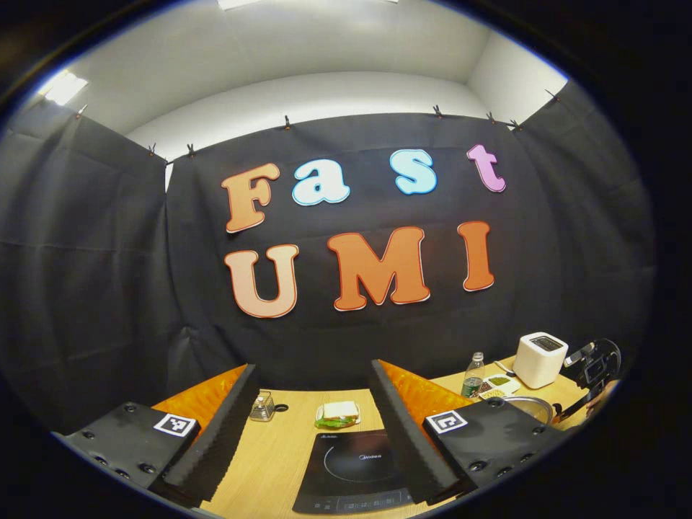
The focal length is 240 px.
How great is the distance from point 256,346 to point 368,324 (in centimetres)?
44.1

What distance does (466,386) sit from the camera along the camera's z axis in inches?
20.59

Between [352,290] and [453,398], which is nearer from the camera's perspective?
[453,398]

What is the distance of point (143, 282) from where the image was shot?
60.5 cm

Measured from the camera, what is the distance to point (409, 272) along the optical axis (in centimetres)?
77.7

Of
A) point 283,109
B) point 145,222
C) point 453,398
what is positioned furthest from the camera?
point 283,109

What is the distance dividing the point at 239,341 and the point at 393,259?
2.245ft

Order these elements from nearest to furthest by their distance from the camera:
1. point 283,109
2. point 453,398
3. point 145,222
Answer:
1. point 453,398
2. point 145,222
3. point 283,109

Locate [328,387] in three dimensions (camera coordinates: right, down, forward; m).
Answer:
(-0.047, 0.566, 0.773)

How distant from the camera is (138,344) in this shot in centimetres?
49.2

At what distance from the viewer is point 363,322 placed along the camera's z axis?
77.6 cm

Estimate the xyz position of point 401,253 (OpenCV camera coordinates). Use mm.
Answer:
(192, -24, 781)

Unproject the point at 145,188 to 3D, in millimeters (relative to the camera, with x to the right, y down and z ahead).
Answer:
(-861, -370, 679)

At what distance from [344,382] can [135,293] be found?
0.87 m

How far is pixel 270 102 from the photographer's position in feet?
3.91

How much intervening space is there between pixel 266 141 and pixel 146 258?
0.76 metres

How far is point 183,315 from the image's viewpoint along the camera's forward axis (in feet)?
2.55

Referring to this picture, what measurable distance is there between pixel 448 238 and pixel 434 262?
0.378ft

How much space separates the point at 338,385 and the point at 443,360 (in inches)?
16.54

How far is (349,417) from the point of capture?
53.7 cm

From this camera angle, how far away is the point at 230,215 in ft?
2.67

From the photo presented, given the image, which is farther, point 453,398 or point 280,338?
point 280,338

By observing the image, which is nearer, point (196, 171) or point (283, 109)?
point (196, 171)
